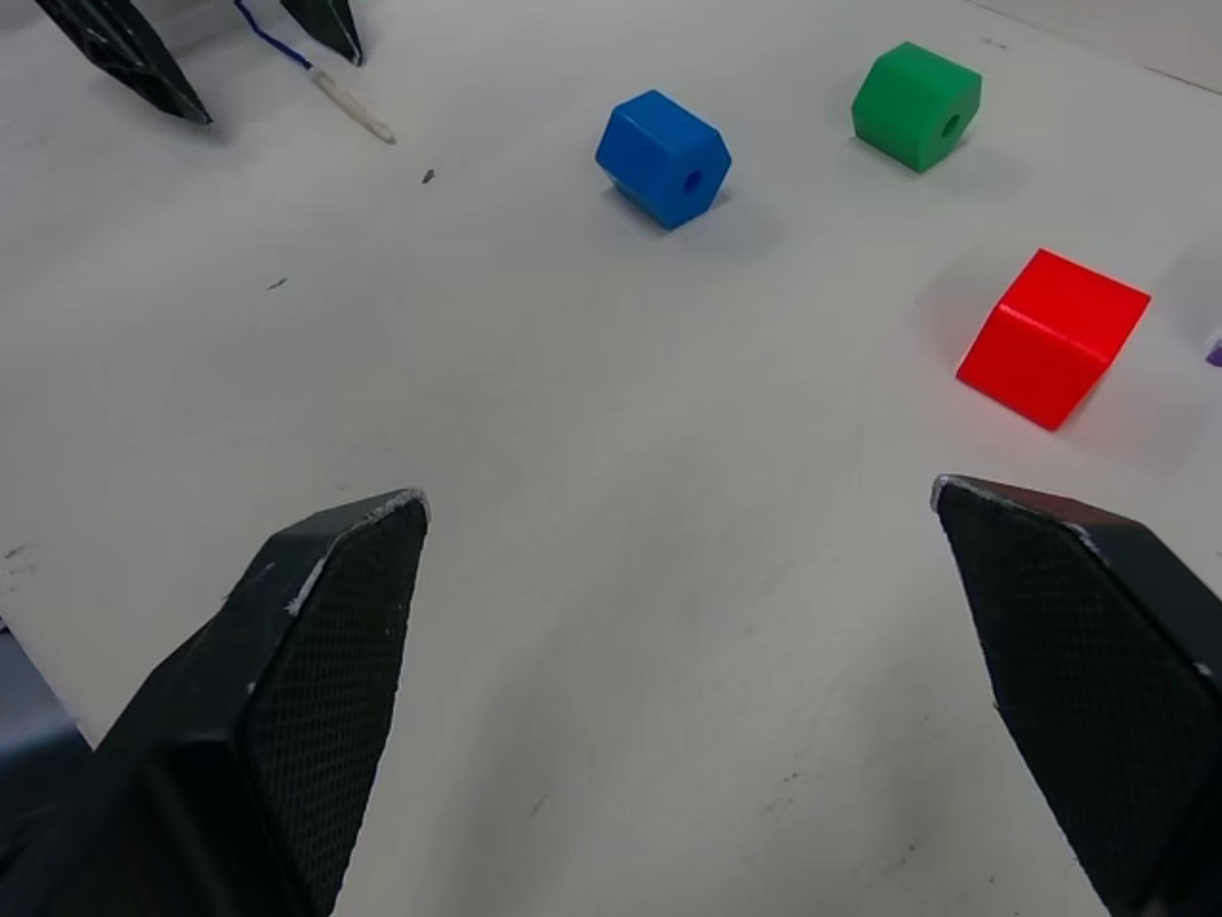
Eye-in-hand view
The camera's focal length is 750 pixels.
If I exchange the positions of the green block seen at column 919, row 100 and the blue block seen at column 663, row 157, which way does the green block seen at column 919, row 100 travel in this photo, right or left? -> left
Hit the green block seen at column 919, row 100 sideways toward the farthest side edge of the frame. Which way is that, left or right? -> left
Which way would a fan aimed from the red block seen at column 1045, row 344 at the blue block seen at column 663, row 157 push the air, left or right as seen by the camera? -> left
